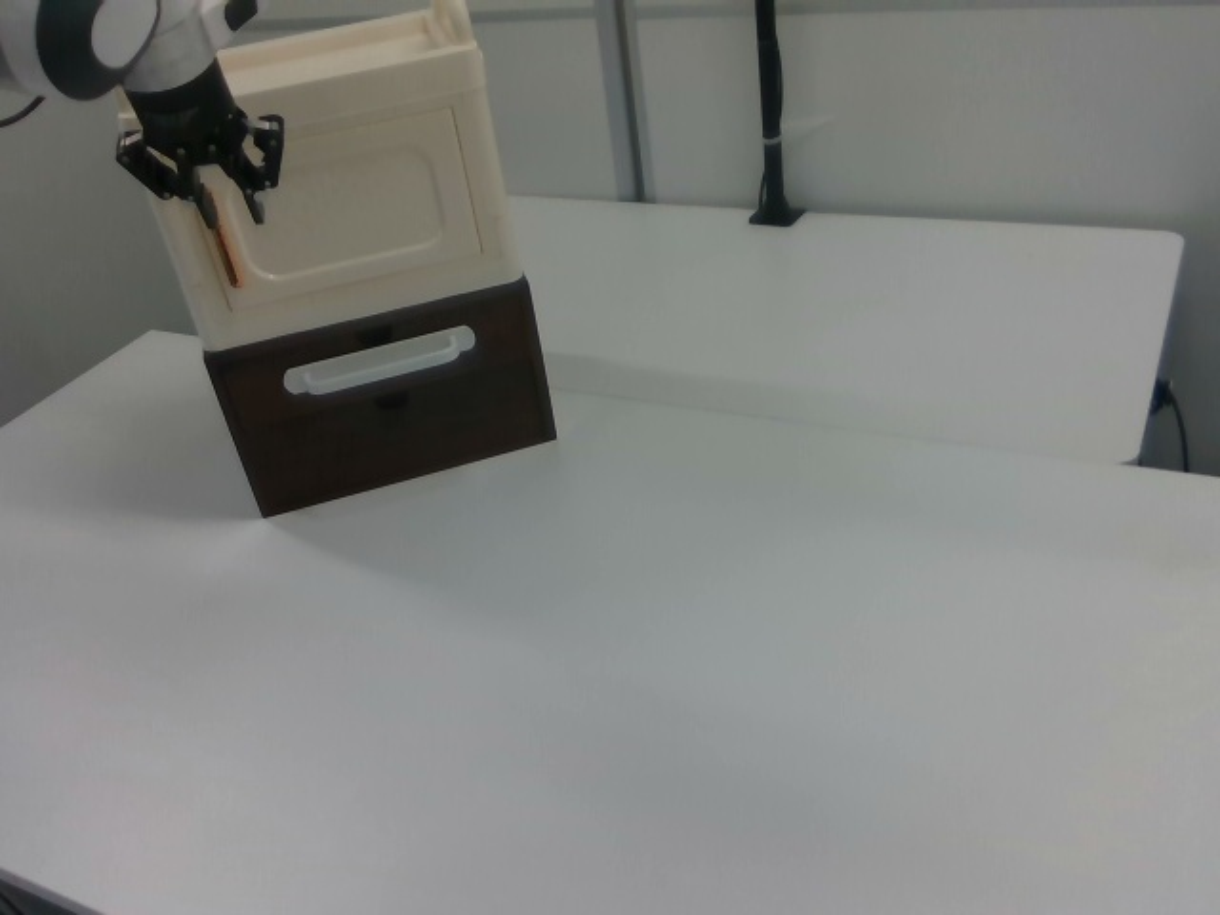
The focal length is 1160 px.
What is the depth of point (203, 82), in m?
0.889
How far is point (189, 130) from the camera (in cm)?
91.0
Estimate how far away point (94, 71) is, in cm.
74.8
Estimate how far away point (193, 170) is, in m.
0.972
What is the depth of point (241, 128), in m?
0.948
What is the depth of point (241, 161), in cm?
98.7
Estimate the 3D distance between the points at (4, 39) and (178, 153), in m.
0.229
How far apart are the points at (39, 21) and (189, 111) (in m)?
0.185
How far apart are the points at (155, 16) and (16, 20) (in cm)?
9.5
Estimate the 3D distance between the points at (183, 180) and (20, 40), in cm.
25.9
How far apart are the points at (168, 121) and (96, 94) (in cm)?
13.1
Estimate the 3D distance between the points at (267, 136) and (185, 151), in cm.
6.7
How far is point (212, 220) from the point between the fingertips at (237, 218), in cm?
2.3
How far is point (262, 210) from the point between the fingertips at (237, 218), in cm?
3.0
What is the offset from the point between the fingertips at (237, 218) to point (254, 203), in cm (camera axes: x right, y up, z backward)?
2.3, 0.8, 2.6
